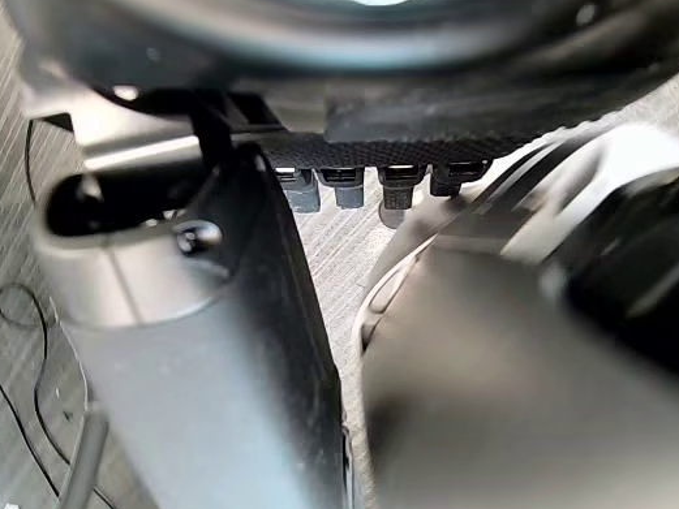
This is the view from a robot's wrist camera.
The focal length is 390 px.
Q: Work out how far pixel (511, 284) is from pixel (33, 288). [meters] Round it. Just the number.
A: 1.06
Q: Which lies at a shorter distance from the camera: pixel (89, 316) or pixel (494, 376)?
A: pixel (89, 316)
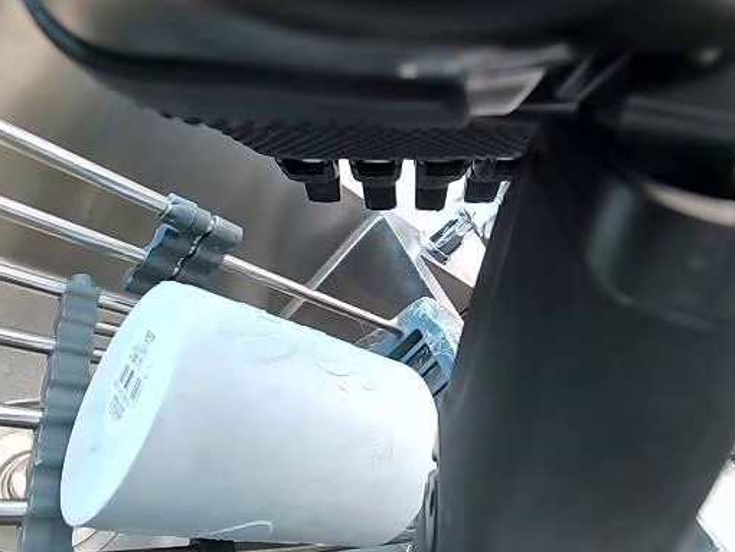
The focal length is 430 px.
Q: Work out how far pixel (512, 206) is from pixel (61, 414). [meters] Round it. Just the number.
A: 0.16
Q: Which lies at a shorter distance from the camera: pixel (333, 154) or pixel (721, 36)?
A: pixel (721, 36)
